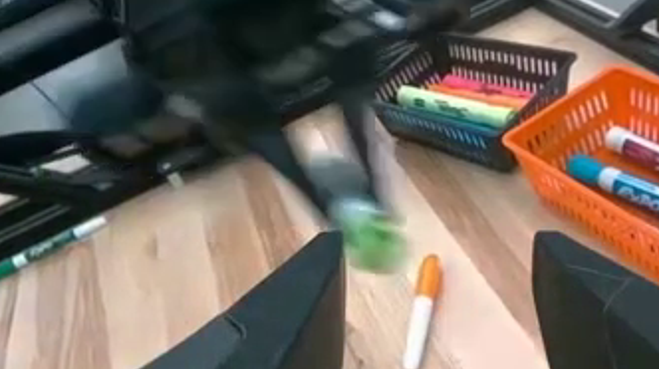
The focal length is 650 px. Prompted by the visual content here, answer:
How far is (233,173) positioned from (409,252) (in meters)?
0.227

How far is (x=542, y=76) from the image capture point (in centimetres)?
51.5

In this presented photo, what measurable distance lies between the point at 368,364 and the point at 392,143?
224 millimetres

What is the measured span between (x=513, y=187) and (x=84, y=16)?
768mm

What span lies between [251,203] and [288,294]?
0.502 metres

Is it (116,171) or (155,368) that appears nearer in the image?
(155,368)

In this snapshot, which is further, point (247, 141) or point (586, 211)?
point (586, 211)

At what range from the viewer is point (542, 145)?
448 millimetres

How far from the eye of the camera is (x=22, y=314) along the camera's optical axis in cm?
57.3

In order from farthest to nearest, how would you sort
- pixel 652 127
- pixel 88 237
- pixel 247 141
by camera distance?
pixel 88 237, pixel 652 127, pixel 247 141

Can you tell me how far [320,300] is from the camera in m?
0.082

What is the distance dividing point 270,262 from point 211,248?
66 mm

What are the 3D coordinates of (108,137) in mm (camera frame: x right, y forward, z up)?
(-93, 278, 20)

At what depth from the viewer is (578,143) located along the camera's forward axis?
1.509 ft

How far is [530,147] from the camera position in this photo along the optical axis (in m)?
0.444

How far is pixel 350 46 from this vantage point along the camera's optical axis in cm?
26.0

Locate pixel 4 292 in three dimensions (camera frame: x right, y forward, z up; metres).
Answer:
(-0.292, 0.609, -0.097)

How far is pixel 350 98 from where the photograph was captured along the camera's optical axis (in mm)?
265

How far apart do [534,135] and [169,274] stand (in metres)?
0.312

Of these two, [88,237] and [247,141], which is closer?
[247,141]

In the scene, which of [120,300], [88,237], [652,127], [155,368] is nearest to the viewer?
[155,368]

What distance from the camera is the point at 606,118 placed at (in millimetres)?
462

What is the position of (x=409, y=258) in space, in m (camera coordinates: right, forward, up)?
(0.058, 0.461, -0.053)
